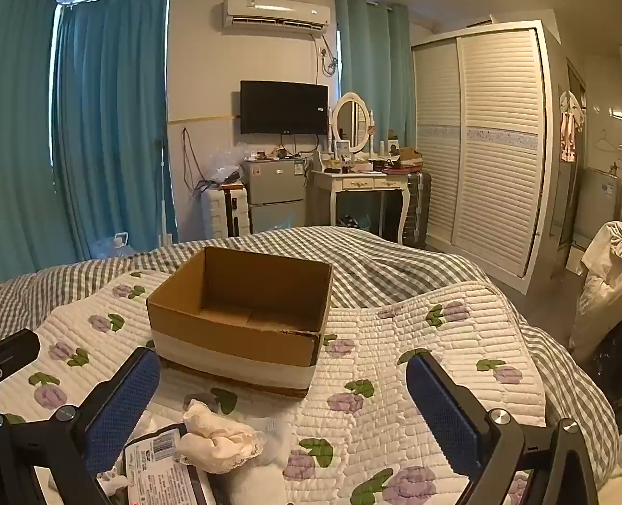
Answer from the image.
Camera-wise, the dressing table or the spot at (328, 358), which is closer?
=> The spot at (328, 358)
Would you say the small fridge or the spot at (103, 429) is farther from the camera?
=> The small fridge
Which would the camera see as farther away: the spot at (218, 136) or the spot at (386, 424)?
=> The spot at (218, 136)
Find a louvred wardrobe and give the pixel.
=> (486, 145)
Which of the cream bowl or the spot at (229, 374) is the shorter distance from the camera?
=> I can't spot any cream bowl.
